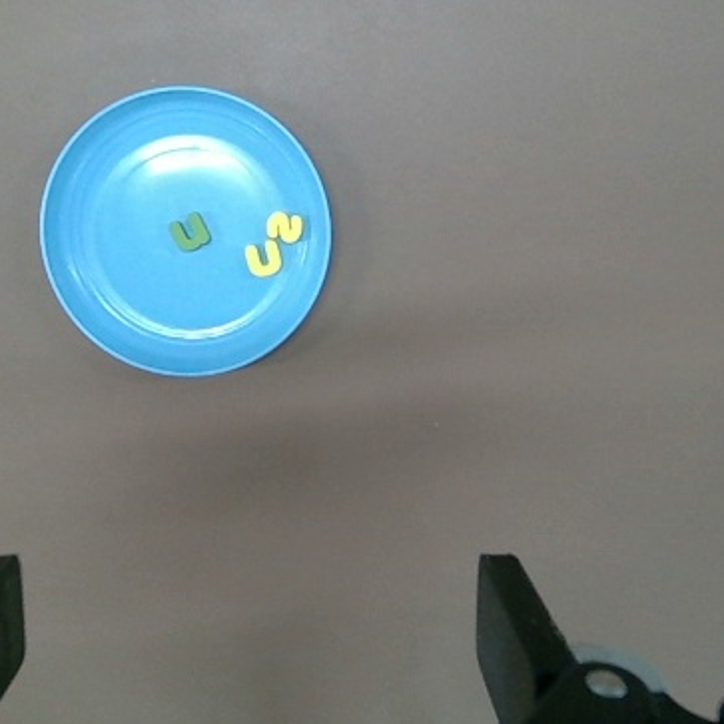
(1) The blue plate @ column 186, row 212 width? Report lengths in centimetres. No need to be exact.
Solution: roughly 20 cm
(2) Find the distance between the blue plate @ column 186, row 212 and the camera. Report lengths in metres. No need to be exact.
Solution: Somewhere near 0.54 m.
